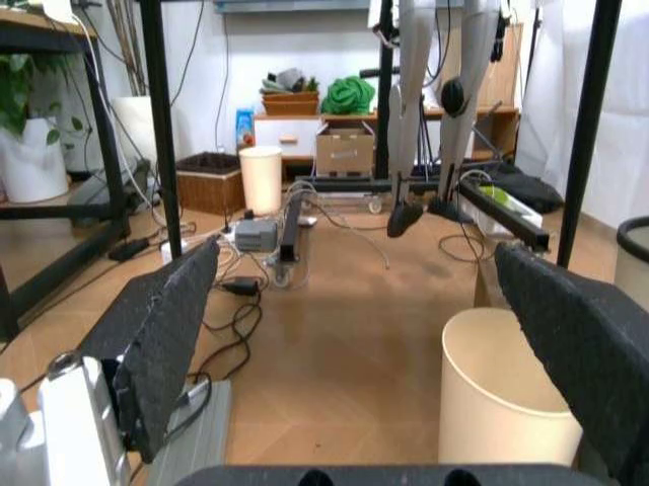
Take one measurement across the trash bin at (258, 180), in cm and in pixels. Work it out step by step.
Actual size ≈ 21.9 cm
Opposite edges: (243, 182), (281, 178)
Size in the image = √((281 − 243)² + (182 − 178)²) = 38 px
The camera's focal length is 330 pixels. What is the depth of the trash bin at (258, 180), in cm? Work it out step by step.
Distance from the camera = focal length × actual size / size in the image = 330 × 21.9 / 38 = 190.2 cm
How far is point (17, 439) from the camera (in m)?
0.06
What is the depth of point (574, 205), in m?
0.93
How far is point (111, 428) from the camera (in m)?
0.07
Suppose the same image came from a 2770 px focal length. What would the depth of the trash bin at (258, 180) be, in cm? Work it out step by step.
Distance from the camera = focal length × actual size / size in the image = 2770 × 21.9 / 38 = 1596.4 cm
